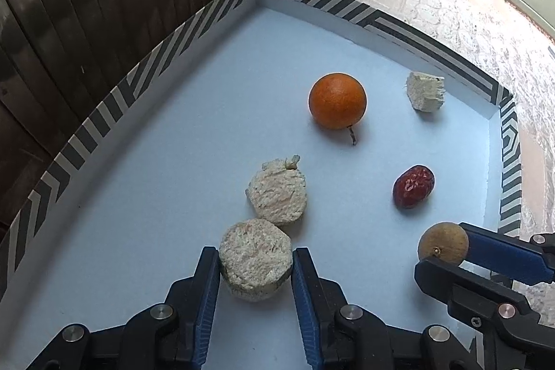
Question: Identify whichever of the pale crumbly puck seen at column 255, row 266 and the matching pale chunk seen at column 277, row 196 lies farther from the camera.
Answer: the matching pale chunk

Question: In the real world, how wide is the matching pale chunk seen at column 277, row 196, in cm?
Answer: 2.7 cm

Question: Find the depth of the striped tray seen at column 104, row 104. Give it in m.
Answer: 0.130 m

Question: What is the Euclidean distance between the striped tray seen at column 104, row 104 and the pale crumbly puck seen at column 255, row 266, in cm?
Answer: 10.6 cm

